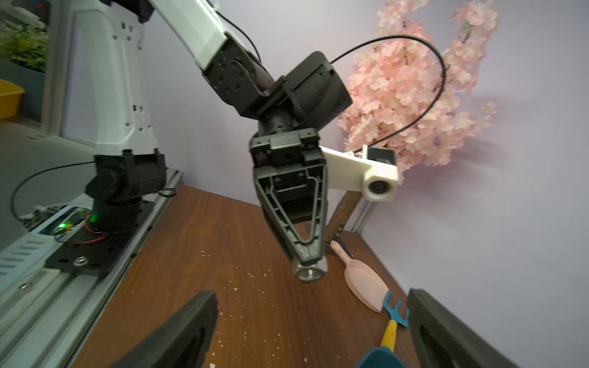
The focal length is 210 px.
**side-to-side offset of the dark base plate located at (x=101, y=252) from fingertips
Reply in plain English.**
Roughly 347 mm left for the dark base plate located at (x=101, y=252).

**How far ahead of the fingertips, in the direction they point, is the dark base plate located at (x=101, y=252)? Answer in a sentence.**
That'd be 196 mm.

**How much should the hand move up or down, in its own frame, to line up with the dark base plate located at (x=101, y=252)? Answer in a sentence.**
The up/down move of the end effector in its own frame that lines it up with the dark base plate located at (x=101, y=252) is 159 mm down.

